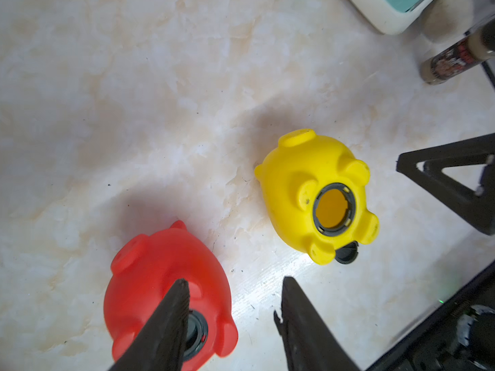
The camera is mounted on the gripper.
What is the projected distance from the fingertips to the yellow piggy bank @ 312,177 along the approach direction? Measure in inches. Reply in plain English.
Looks like 4.2 inches.
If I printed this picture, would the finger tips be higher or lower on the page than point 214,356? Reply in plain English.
In the picture, the finger tips appear higher than point 214,356.
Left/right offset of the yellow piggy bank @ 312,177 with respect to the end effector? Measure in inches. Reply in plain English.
Something like 2.7 inches right.
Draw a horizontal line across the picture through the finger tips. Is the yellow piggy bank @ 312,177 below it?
No.
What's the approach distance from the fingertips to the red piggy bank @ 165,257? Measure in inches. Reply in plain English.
2.9 inches in the pointing direction.
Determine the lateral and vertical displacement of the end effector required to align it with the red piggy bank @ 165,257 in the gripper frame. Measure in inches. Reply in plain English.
The alignment correction needed for the red piggy bank @ 165,257 in the gripper's frame is 2.2 inches left and 2.5 inches down.
